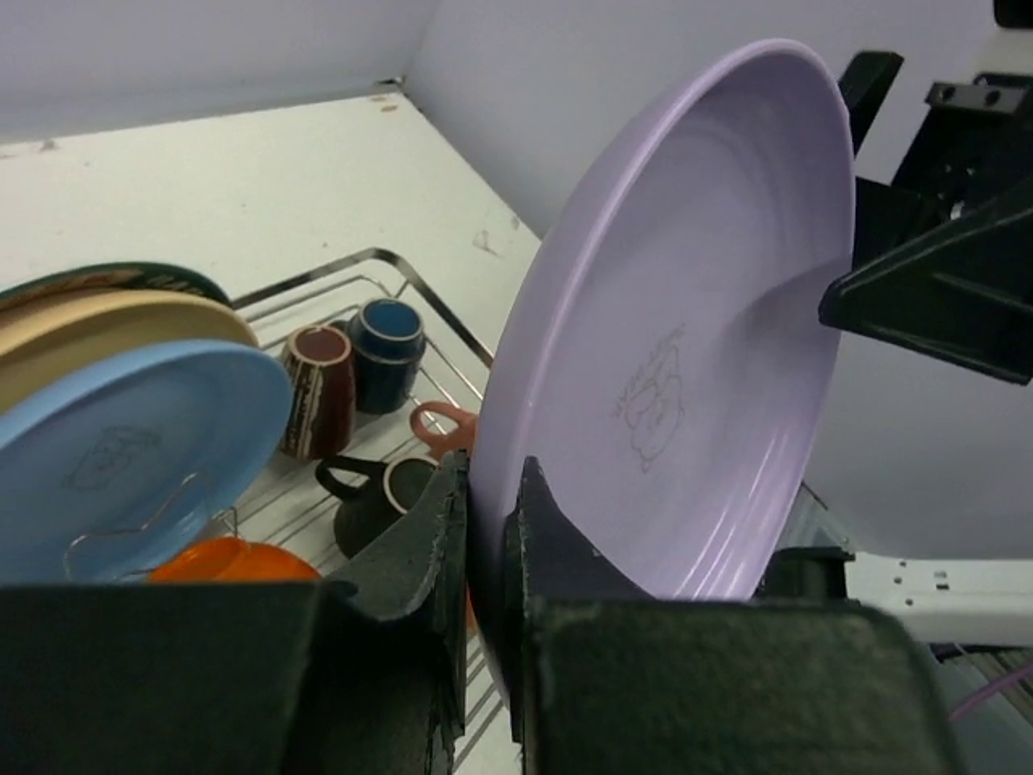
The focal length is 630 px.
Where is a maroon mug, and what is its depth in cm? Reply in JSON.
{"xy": [317, 359], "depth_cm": 42.1}
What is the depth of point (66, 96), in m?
0.557
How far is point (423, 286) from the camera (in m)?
0.658
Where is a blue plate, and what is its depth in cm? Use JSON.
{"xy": [105, 444], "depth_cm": 31.8}
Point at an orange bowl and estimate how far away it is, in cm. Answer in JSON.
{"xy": [220, 557], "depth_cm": 34.3}
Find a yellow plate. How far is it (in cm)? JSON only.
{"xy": [55, 335], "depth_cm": 26.0}
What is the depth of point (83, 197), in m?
0.523
